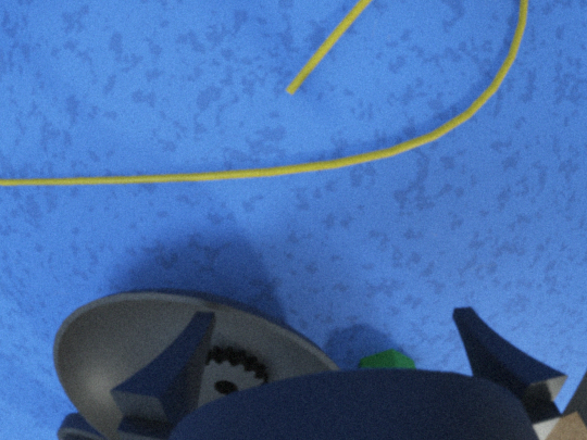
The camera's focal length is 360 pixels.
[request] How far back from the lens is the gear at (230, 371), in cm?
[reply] ~17.4 cm
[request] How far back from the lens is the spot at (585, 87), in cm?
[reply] ~12.2 cm
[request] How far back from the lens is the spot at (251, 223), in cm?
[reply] ~15.5 cm
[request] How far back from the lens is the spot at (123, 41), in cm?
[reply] ~12.3 cm
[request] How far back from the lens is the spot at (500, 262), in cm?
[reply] ~16.1 cm
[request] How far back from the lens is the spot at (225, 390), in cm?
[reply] ~18.6 cm
